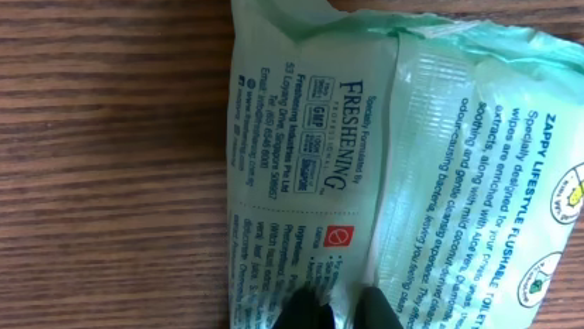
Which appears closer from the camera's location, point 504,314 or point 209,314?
point 504,314

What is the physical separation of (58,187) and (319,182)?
0.241 ft

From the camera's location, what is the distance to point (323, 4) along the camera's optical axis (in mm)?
80

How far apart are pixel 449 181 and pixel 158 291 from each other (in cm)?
8.9

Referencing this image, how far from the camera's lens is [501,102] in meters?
0.072

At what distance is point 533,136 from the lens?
7.4 centimetres

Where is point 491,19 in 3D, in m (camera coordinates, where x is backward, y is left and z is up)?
(-0.095, -0.043, 0.032)

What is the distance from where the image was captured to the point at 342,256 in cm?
8.7

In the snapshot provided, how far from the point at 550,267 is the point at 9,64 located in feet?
0.403

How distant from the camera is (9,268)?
0.130 m

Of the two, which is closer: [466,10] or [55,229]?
[466,10]

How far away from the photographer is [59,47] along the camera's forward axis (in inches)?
4.11

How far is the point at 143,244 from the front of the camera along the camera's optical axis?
0.409 feet

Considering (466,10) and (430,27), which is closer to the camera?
(430,27)

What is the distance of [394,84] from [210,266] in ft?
0.253

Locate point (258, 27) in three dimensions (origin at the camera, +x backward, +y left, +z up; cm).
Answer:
(-7.5, 0.5, 2.3)

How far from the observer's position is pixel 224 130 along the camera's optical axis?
0.110 m
